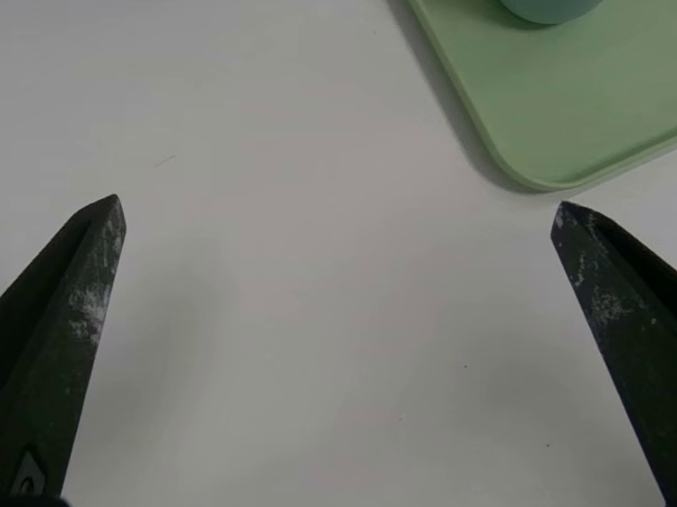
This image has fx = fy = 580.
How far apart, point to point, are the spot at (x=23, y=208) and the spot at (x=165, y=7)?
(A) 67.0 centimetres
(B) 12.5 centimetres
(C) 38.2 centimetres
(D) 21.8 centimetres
B
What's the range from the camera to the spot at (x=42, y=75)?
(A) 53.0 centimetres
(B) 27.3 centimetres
B
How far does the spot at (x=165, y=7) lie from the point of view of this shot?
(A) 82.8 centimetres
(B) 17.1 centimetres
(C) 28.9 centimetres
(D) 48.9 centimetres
C
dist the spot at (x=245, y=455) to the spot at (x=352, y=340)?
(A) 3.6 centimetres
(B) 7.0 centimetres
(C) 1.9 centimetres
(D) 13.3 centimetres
B
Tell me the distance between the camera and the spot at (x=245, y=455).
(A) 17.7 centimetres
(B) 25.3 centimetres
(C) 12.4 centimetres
B
